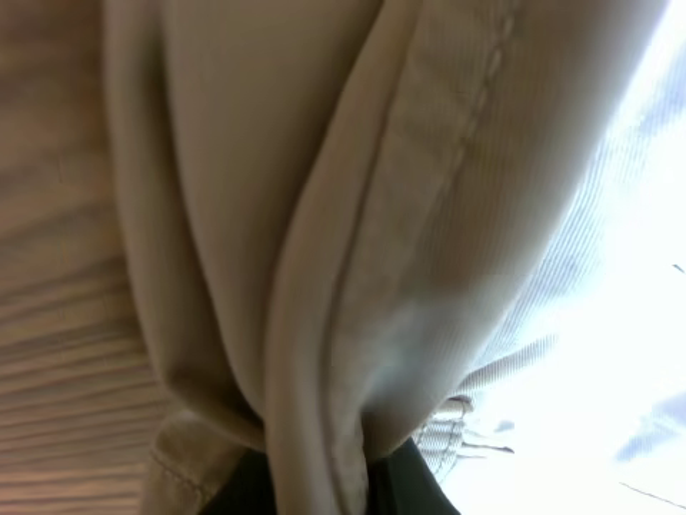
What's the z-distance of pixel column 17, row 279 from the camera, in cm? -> 11.7 centimetres
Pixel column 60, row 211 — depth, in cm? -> 10.9 centimetres
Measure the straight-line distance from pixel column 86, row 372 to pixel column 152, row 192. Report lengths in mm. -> 65 millimetres
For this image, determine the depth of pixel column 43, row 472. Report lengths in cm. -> 15.0 centimetres
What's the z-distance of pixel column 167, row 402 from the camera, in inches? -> 5.4 inches
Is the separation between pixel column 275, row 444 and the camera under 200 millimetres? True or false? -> true
